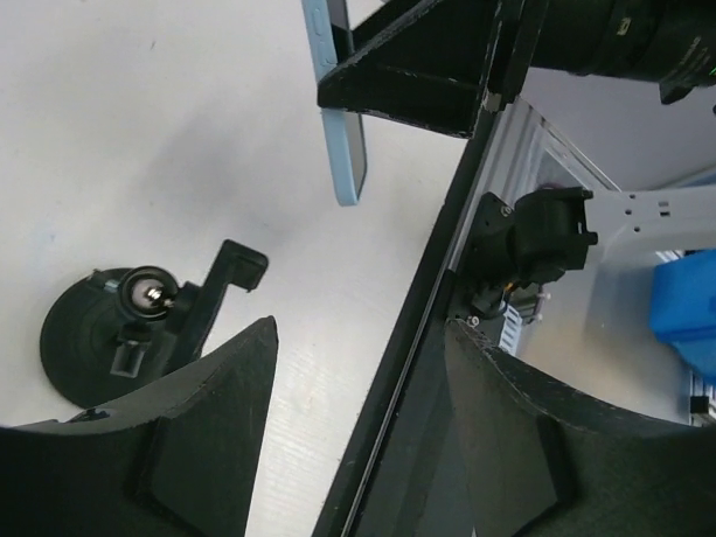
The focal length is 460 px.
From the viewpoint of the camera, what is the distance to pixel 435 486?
451mm

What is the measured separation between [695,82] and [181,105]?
0.396 m

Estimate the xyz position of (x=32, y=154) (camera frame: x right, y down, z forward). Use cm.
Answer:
(-25.3, -8.8, 35.8)

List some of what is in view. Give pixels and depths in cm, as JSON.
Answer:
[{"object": "phone stand", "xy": [99, 339], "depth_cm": 33.5}]

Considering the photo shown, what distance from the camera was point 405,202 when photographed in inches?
21.08

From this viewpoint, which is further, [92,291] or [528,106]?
[528,106]

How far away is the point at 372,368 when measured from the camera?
18.02 inches

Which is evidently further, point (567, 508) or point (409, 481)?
point (409, 481)

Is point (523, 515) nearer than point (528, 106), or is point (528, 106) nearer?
point (523, 515)

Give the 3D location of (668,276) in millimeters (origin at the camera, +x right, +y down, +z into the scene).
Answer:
(508, 13, 734)

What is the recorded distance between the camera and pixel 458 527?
45.3cm

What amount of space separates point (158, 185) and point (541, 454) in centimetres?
40.2

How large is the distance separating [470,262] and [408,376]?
0.161m

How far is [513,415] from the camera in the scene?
79mm

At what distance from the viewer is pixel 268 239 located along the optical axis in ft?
1.436

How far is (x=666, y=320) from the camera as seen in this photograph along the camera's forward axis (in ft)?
2.274

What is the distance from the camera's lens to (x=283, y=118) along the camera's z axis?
482 mm

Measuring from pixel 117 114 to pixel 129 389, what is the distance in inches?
9.20
